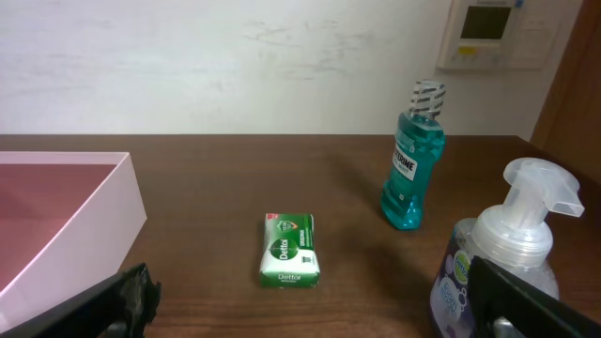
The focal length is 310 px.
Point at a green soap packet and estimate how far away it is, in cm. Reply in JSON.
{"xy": [288, 262], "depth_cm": 29.0}
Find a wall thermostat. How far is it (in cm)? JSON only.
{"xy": [483, 19], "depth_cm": 54.6}
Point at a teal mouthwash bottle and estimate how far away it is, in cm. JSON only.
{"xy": [418, 135], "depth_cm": 33.0}
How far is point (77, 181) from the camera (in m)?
0.344
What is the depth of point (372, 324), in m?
0.267
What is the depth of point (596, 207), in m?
0.445
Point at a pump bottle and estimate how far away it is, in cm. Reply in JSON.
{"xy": [508, 238], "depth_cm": 19.2}
